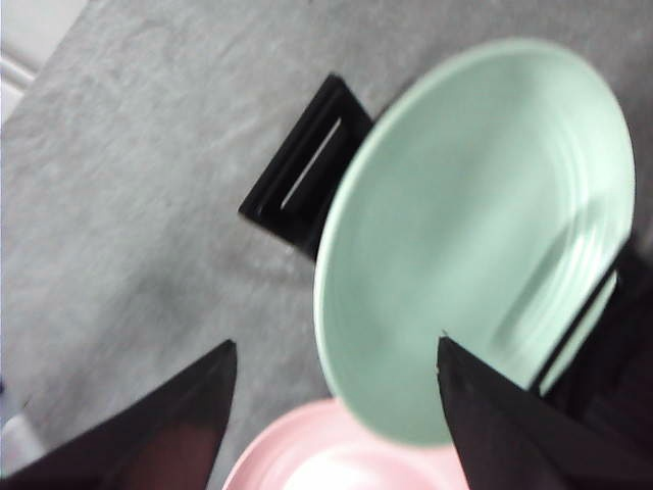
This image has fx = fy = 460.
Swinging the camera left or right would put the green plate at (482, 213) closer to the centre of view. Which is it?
right
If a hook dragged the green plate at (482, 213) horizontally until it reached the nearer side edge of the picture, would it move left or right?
right
